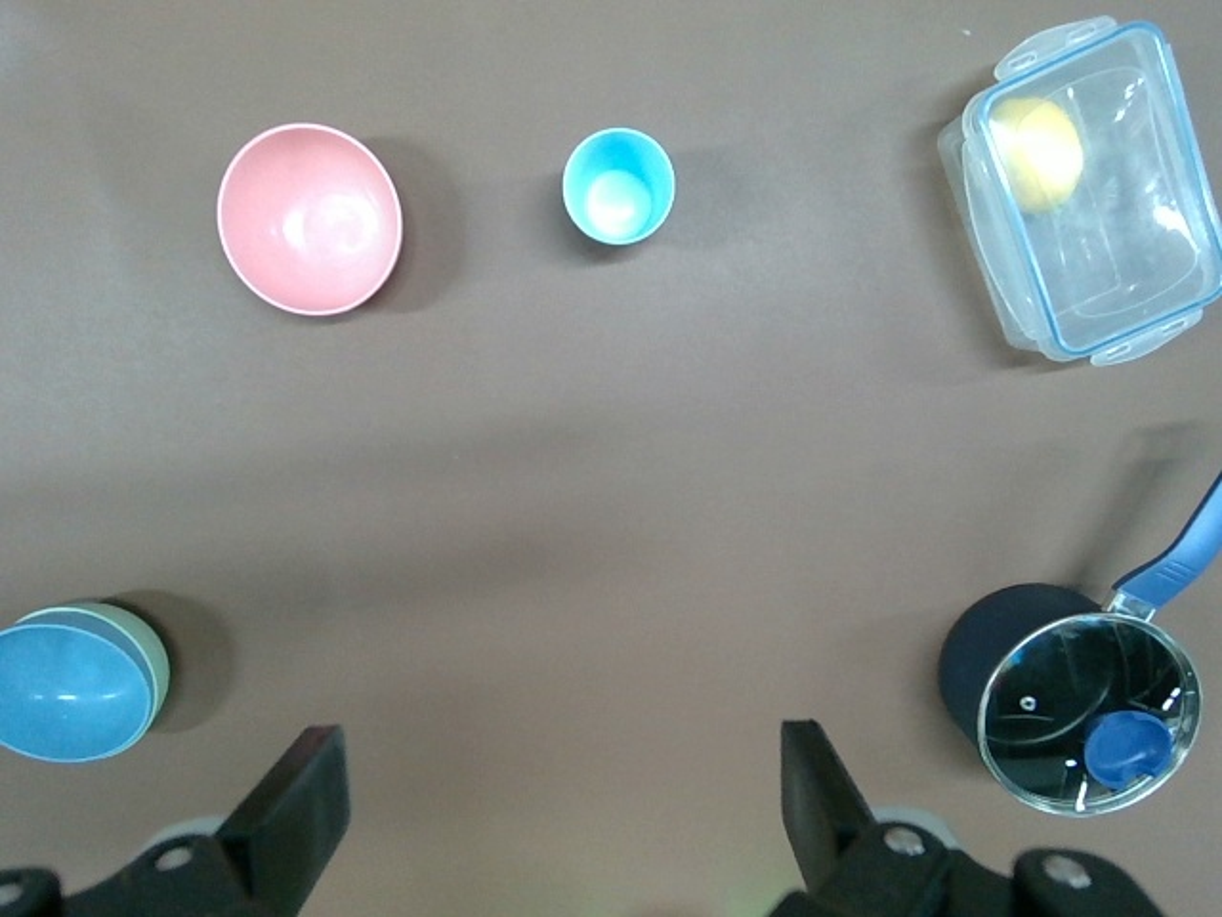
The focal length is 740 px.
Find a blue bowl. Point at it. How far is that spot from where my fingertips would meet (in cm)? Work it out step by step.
Where the fingertips would meet: at (567, 730), depth ≈ 16.4 cm
Blue bowl: at (617, 186), depth ≈ 56.0 cm
Forward = object depth - fingertip depth = 56.0 - 16.4 = 39.6 cm
Right of the fingertips ≈ 1.2 cm
Down from the fingertips ≈ -26.9 cm
Total distance = √(forward² + right² + down²) = √(39.6² + 1.2² + (-26.9)²) = 47.9 cm
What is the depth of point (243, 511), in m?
0.624
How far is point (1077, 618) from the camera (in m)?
0.548
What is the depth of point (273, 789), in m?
0.122
